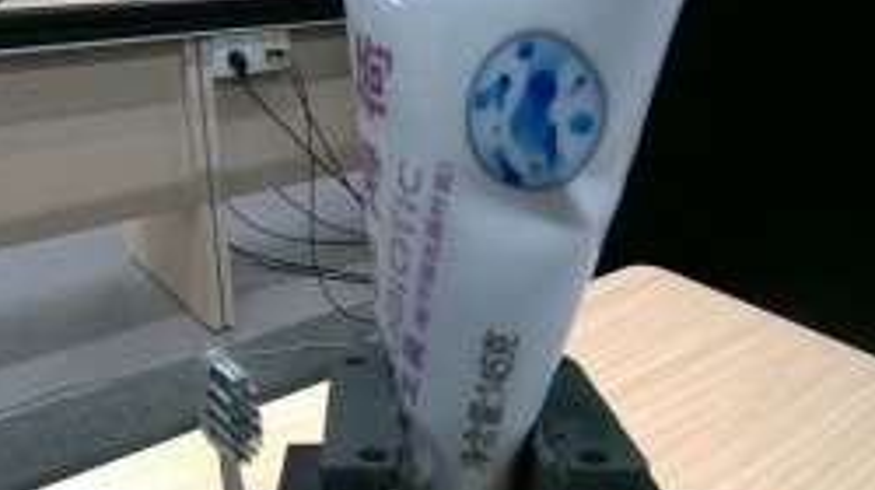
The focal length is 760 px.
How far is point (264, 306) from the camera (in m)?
1.932
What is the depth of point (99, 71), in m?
1.403
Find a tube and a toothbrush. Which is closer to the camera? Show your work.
Tube: at (509, 22), depth ≈ 6.0 cm
Toothbrush: at (232, 425), depth ≈ 19.6 cm
Compare the depths: 6.0 < 19.6
Closer: tube
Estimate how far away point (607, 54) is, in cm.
6.1
